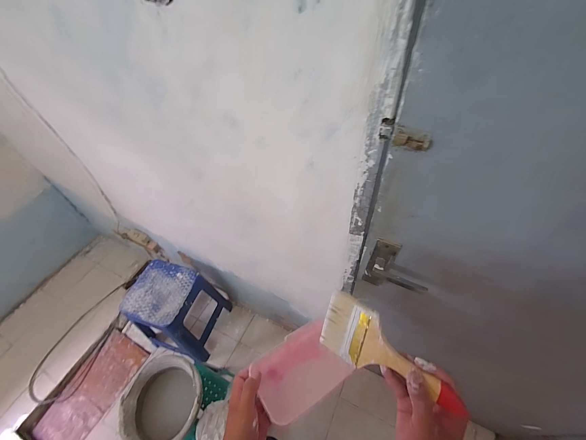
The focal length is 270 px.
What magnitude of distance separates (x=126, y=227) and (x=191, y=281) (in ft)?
1.915

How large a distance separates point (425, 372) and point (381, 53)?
16.20 inches

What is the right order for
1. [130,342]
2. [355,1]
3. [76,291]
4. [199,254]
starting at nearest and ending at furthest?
[355,1] < [199,254] < [130,342] < [76,291]

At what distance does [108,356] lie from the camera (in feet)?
4.978

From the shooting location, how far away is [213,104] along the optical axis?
551mm

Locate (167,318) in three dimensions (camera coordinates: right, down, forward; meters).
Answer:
(-0.542, 0.424, 1.159)

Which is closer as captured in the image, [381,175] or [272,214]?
[381,175]

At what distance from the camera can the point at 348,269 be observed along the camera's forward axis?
79.3cm

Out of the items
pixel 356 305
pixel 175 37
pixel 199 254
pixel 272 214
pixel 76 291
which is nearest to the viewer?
pixel 356 305

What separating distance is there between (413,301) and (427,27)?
2.098ft

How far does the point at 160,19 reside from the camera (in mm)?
459

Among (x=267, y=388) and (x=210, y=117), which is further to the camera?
(x=210, y=117)

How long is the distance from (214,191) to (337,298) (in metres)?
0.540

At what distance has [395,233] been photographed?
0.596m

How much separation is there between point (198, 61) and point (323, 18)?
26.7 centimetres

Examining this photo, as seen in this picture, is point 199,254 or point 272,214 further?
point 199,254

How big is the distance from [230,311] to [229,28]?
4.986ft

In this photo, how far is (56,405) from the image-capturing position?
1.368 m

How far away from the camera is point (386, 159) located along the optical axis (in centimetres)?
45.7

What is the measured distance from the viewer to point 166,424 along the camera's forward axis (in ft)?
2.770

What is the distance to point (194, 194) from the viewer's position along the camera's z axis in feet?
3.072

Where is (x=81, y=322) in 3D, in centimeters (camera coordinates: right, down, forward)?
(-128.9, 62.1, 164.3)

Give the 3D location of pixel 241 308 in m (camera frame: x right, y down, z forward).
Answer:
(-0.313, 0.538, 1.642)
